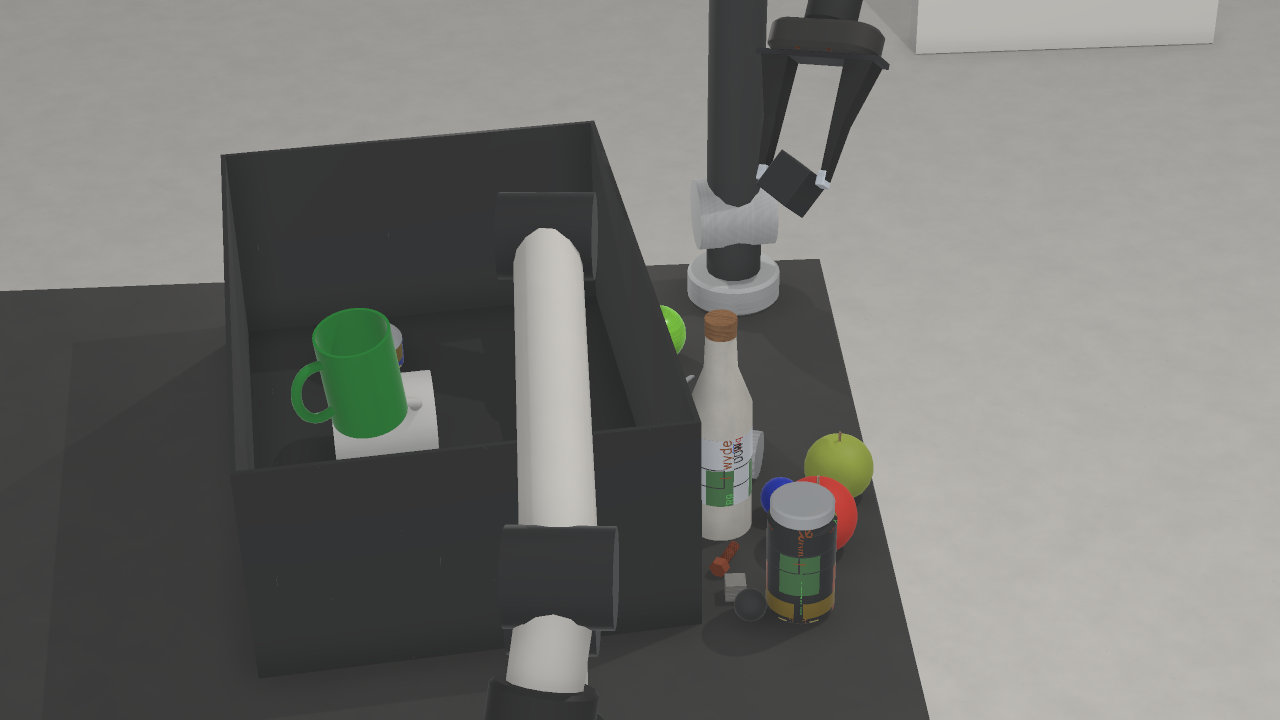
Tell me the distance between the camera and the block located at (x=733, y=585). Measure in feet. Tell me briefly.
6.7 feet or so.
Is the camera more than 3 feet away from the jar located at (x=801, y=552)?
yes
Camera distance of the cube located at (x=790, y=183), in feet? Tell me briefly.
6.8 feet, roughly.
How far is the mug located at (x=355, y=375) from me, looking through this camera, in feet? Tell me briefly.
Somewhere near 6.8 feet.
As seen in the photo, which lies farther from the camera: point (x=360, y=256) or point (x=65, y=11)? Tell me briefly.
Point (x=65, y=11), by depth.
